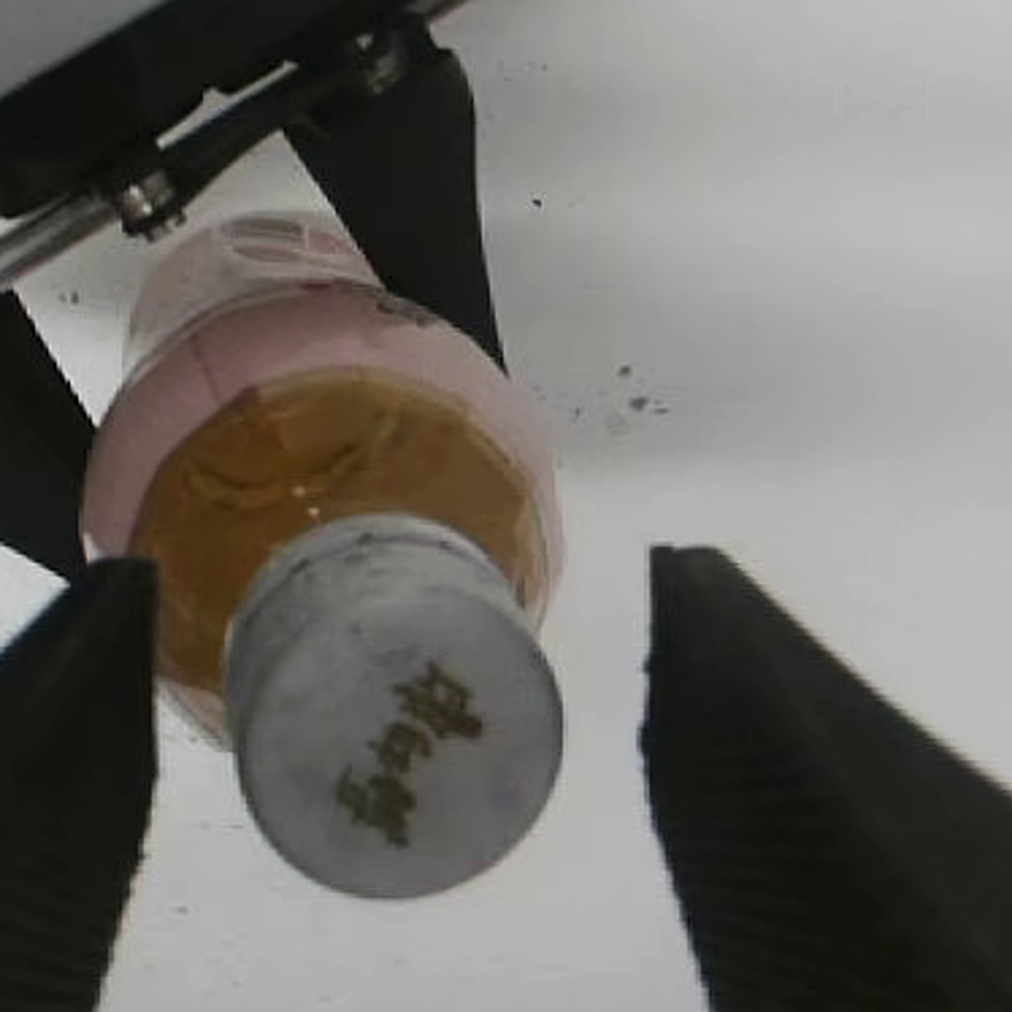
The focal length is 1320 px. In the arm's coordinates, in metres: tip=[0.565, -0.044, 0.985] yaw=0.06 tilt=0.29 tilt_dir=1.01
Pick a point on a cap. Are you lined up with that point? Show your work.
Cap: at (396, 715)
Where the gripper would land: (410, 656)
Error right in the picture ≈ -0.004 m
Error up in the picture ≈ 0.001 m
Picture right, in the arm's axes = (cos(yaw), sin(yaw)) = (cos(0.06), sin(0.06)) = (0.998, 0.060)
Picture up, in the arm's axes = (-sin(yaw), cos(yaw)) = (-0.060, 0.998)
Move = error right * picture right + error up * picture up = -0.004 * (0.998, 0.060) + 0.001 * (-0.060, 0.998) = (-0.004, 0.001) m
New position = tip + move = (0.565, -0.044) + (-0.004, 0.001) = (0.561, -0.043) m
Distance to move = sqrt((-0.004)^2 + 0.001^2) = 0.004 m
Lined up (within 0.02 m)? 0.004 < 0.02, so yes
